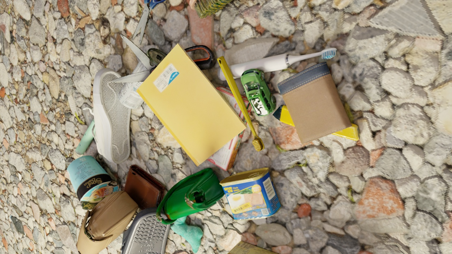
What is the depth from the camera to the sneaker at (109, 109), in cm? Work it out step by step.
Edge pixels: (111, 69), (111, 162)
Actual span across the view ≈ 23.1 cm
Span in pixels = 162 - 69 = 93 px
Focal length ≈ 320 px
Depth = focal length * actual span / span in pixels = 320 * 23.1 / 93 = 79.5 cm
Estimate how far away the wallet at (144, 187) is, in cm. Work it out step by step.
Edge pixels: (126, 176), (161, 200)
Actual span across the view ≈ 10.9 cm
Span in pixels = sqrt((161 - 126)^2 + (200 - 176)^2) = 42 px
Depth = focal length * actual span / span in pixels = 320 * 10.9 / 42 = 83.0 cm
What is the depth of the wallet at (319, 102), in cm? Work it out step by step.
Edge pixels: (300, 71), (326, 135)
Actual span across the view ≈ 11.4 cm
Span in pixels = sqrt((326 - 300)^2 + (135 - 71)^2) = 69 px
Depth = focal length * actual span / span in pixels = 320 * 11.4 / 69 = 52.9 cm
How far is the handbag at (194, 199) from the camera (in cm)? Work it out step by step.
Edge pixels: (156, 216), (222, 186)
Actual span across the view ≈ 15.3 cm
Span in pixels = sqrt((222 - 156)^2 + (216 - 186)^2) = 72 px
Depth = focal length * actual span / span in pixels = 320 * 15.3 / 72 = 68.0 cm
